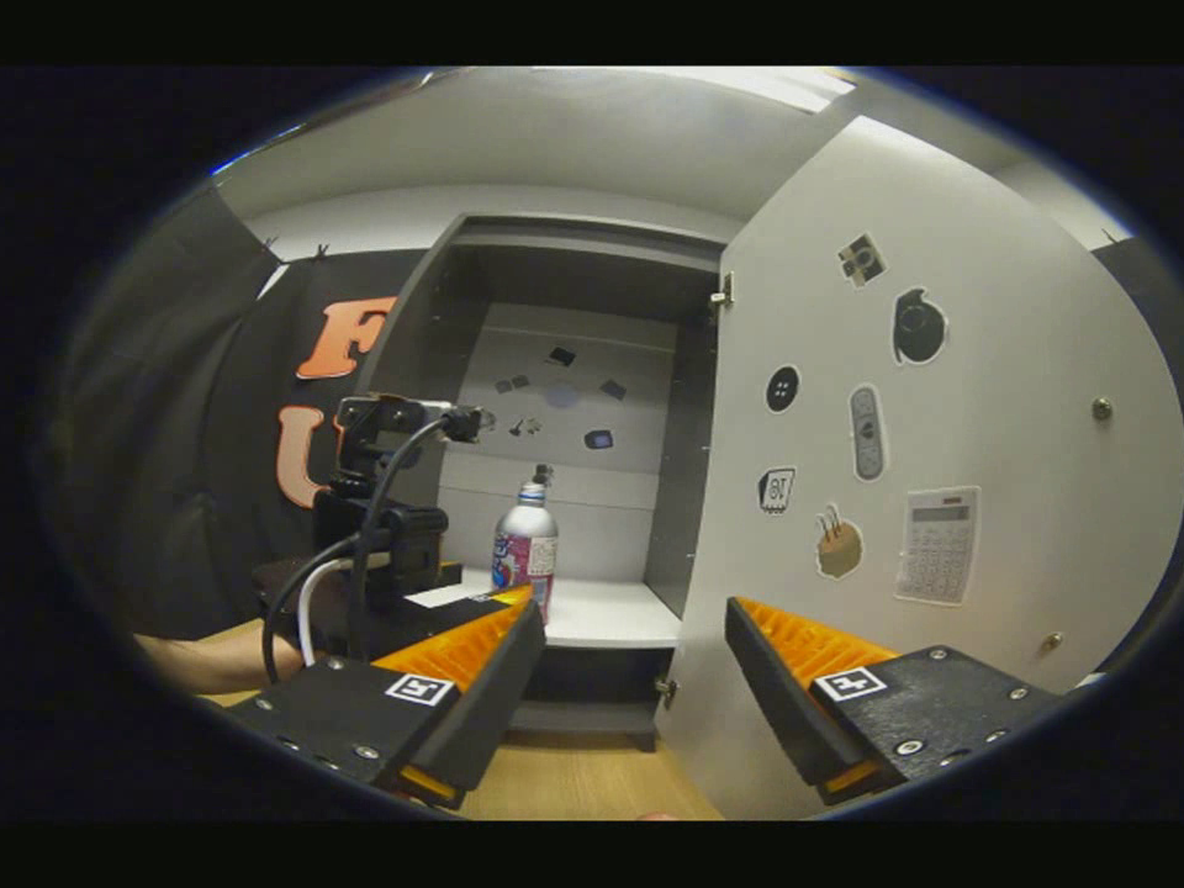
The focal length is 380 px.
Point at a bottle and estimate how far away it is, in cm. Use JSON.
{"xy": [526, 549], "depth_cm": 39.2}
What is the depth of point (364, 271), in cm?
71.1
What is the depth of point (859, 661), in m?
0.079
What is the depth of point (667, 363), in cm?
70.4
